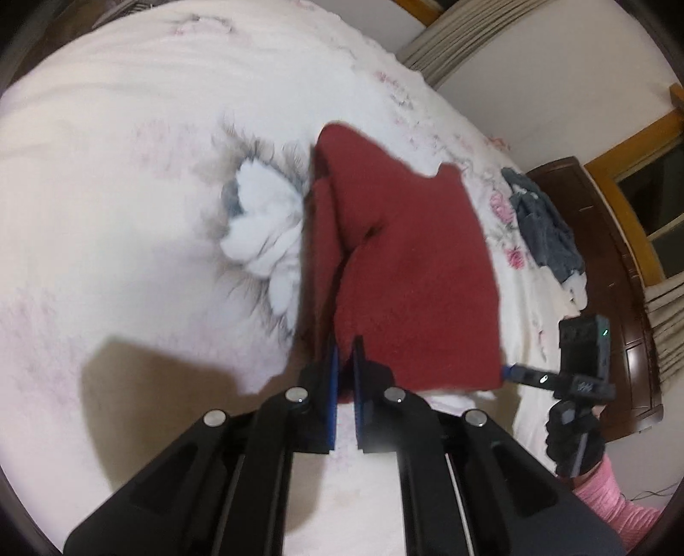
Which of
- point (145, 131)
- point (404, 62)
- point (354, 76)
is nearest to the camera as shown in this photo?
point (145, 131)

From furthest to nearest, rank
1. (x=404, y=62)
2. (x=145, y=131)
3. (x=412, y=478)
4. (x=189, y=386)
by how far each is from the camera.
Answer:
1. (x=404, y=62)
2. (x=145, y=131)
3. (x=189, y=386)
4. (x=412, y=478)

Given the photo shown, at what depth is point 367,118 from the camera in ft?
1.466

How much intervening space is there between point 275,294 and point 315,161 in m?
0.168

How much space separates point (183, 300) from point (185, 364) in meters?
0.034

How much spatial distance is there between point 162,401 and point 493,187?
97.7 centimetres

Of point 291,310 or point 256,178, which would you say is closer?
point 291,310

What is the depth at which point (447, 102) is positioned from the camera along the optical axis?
104.0cm

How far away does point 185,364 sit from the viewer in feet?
0.365

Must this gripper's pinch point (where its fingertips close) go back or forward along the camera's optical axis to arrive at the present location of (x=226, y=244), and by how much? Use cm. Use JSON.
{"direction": "forward", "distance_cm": 2.5}

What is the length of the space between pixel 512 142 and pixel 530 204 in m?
1.239

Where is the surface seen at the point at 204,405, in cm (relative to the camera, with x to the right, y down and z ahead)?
(-7.1, 6.3, 10.9)

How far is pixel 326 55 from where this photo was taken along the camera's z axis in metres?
0.483

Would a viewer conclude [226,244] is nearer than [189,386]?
No

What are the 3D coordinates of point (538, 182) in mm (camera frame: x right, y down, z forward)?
(1376, -695, 1376)

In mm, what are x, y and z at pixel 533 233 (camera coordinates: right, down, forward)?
(707, -176, 782)

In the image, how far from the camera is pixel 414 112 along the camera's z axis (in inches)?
26.06

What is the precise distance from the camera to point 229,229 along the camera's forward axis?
16.2 cm

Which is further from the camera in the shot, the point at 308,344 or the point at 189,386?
the point at 308,344

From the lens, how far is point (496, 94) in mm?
1290

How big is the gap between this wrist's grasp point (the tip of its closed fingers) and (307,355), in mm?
38

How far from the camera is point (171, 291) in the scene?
0.397ft

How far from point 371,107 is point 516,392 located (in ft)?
2.077

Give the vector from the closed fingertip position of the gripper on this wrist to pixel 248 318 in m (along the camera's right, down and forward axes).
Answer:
(-0.054, -0.013, 0.012)

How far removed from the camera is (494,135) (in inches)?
62.72

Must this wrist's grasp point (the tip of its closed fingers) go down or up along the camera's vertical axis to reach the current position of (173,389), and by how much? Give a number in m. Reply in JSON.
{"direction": "down", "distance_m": 0.019}

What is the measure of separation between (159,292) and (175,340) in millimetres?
28
